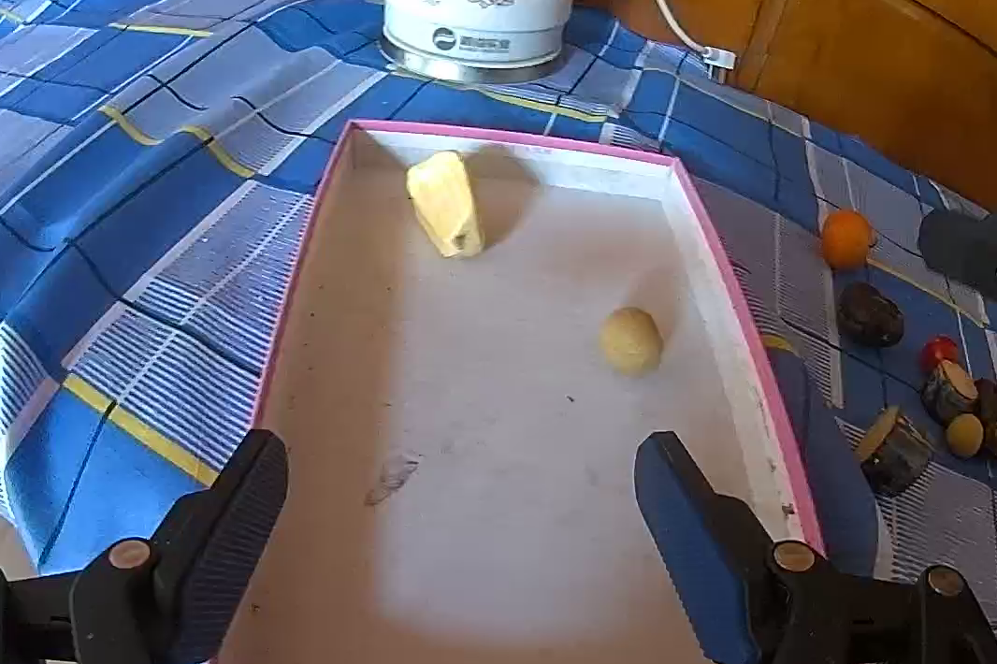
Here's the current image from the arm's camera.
At its longest, the yellow wedge-shaped fruit at (448, 204) measures roughly 5.0 centimetres.
The photo places the small pale round fruit at (629, 342) at a depth of 21.8 centimetres.
Measured from the camera, the farther of the yellow wedge-shaped fruit at (448, 204) and the pink-rimmed tray is the yellow wedge-shaped fruit.
